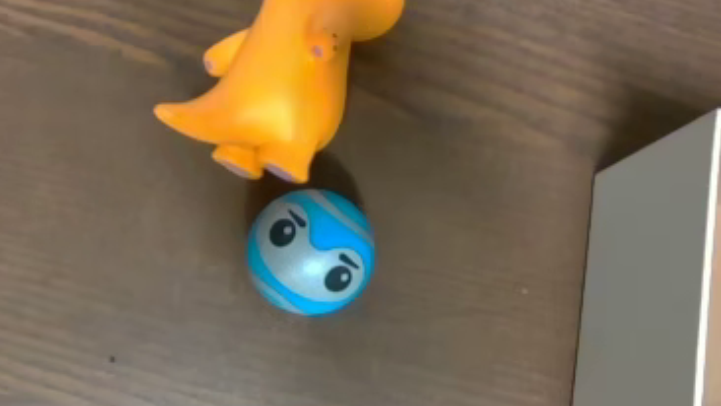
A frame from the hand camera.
The orange dinosaur toy seen at (268, 113) needs to end up where the blue face ball seen at (312, 245) is; how far left/right, up/down and forward/back should it go by the camera's axes? [inches] Round it. Use signs: + is left and down and forward.

[-1, +2, +0]

Is the blue face ball over 1 inch across? Return a boolean.

True

